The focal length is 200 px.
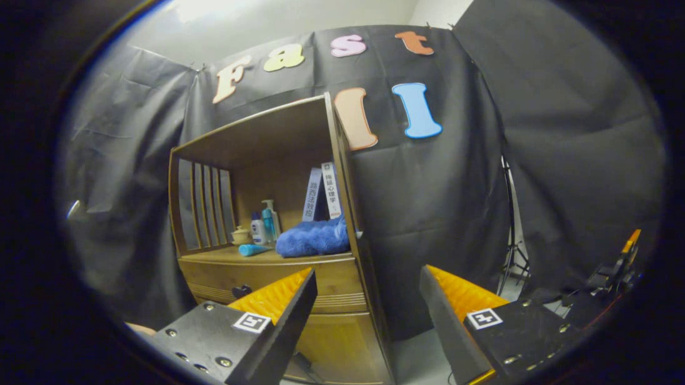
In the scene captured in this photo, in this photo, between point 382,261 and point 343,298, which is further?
point 382,261

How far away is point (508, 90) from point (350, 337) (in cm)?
115.9

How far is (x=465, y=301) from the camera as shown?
0.081m

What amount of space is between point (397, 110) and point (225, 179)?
82.2 centimetres

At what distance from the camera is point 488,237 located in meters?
0.686

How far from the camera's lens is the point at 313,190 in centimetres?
59.8

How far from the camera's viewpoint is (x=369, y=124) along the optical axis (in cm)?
78.7

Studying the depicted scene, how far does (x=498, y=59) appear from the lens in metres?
0.537

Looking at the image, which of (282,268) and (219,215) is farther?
(219,215)

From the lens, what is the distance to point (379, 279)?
0.686m

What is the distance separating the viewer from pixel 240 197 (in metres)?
0.836

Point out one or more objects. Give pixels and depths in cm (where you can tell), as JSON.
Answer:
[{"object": "countertop", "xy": [209, 258], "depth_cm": 45.9}, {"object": "slatted side panel", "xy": [205, 203], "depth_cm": 67.8}, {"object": "folded blue towel", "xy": [312, 239], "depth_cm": 38.2}, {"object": "small cyan tube", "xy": [254, 249], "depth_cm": 47.6}, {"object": "wooden cabinet", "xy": [340, 347]}, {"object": "dark knob", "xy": [240, 291], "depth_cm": 36.7}]

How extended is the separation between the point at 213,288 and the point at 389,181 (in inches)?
27.85

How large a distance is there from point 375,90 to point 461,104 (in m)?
0.393

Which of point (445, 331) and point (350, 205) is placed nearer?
point (445, 331)

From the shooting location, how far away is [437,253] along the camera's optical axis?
67.4 cm

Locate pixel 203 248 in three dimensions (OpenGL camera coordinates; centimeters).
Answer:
(-49.4, -21.7, -56.7)

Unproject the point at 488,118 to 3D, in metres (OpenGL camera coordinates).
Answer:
(0.646, 0.394, -0.696)
